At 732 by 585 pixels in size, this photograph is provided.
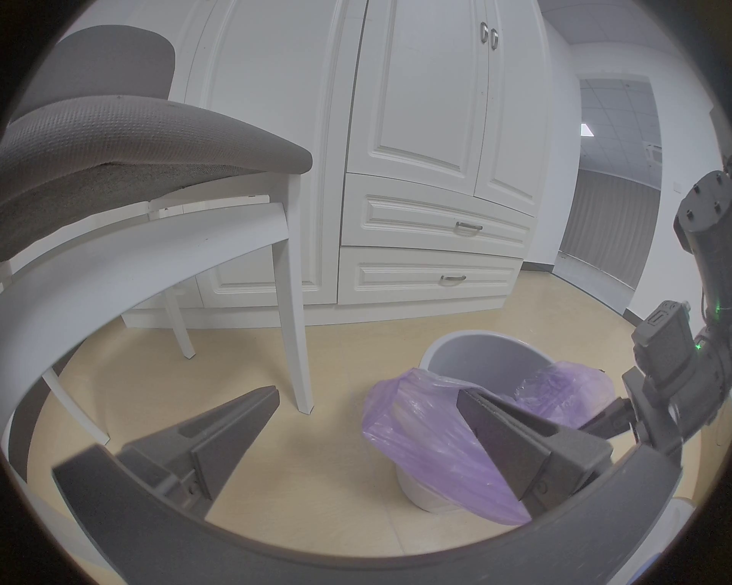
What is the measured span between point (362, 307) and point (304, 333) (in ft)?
1.20

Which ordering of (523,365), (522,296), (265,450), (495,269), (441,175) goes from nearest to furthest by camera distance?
(523,365) < (265,450) < (441,175) < (495,269) < (522,296)

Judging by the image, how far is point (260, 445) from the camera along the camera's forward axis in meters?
0.28

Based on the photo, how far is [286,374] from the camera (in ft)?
1.46

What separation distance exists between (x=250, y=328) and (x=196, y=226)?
56.0cm

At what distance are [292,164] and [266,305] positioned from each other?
0.48 metres

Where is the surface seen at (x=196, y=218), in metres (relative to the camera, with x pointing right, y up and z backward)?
(-0.104, 0.046, -0.094)

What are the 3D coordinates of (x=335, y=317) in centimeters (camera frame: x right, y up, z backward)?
(-9.6, -7.8, -62.9)

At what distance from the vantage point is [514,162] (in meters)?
0.50

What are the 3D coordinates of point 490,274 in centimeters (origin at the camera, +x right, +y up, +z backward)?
(50.2, 7.6, -71.2)

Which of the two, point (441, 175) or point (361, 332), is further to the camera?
point (361, 332)

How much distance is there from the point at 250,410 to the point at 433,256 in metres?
0.62

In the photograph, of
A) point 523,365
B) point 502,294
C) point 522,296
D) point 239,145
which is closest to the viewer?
point 239,145

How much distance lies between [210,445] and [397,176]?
554 millimetres

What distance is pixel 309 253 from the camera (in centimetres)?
49.9

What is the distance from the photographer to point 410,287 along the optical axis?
0.64m

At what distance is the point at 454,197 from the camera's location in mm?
513

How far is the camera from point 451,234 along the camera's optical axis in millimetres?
572

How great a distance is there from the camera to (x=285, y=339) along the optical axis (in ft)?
0.88

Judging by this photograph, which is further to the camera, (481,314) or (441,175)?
(481,314)

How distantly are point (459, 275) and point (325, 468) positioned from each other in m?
0.68

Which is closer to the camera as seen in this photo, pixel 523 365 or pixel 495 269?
pixel 523 365

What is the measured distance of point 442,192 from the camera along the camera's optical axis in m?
0.50
